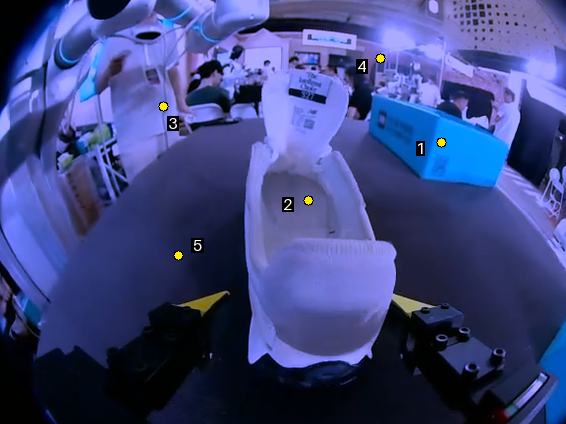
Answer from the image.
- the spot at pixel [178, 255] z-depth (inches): 8
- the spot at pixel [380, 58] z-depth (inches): 153
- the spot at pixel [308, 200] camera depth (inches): 7
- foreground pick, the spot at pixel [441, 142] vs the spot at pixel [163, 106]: spot at pixel [441, 142]
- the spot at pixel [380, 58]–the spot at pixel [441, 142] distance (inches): 227
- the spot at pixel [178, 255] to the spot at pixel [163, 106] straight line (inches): 39
